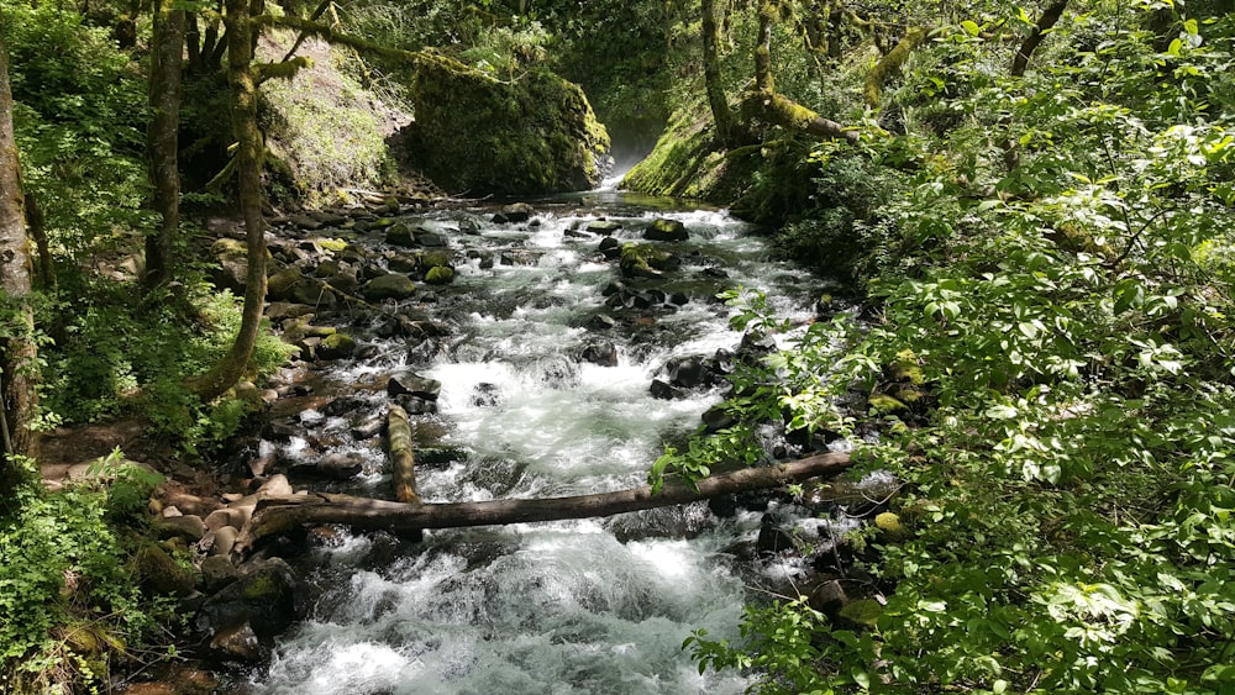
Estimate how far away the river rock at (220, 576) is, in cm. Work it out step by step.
Edges: (204, 585), (235, 564)
Actual size ≈ 28.0 cm
Size in the image = √((235 − 204)² + (585 − 564)²) = 37 px
Focal length ≈ 650 px
Distance from the camera = focal length × actual size / size in the image = 650 × 28.0 / 37 = 491.9 cm
